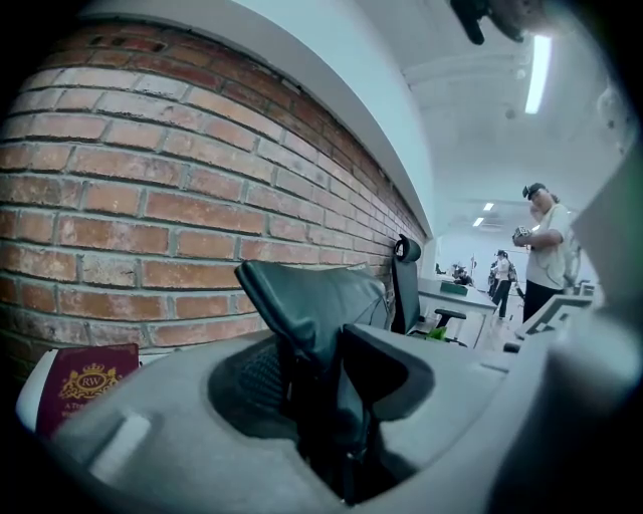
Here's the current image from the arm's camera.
1. Tell me if the spot at pixel [292, 257] is farther away than the spot at pixel [396, 239].
A) Yes B) No
B
2. Is the spot at pixel [328, 161] in front of the spot at pixel [259, 119], as seen from the camera?
A) No B) Yes
A
3. Give me the range from the camera to the spot at pixel [426, 295].
A) 2132 millimeters B) 1045 millimeters
B
4. Between the spot at pixel [259, 119] and the spot at pixel [328, 161], what's the distance?
A) 350 millimeters B) 511 millimeters C) 240 millimeters D) 164 millimeters
C
5. What's the depth to the spot at pixel [305, 177]?
A) 389 millimeters B) 560 millimeters
A
6. How far into the scene is the spot at pixel [311, 225], counting from the camera?
A) 279 millimeters B) 426 millimeters
B
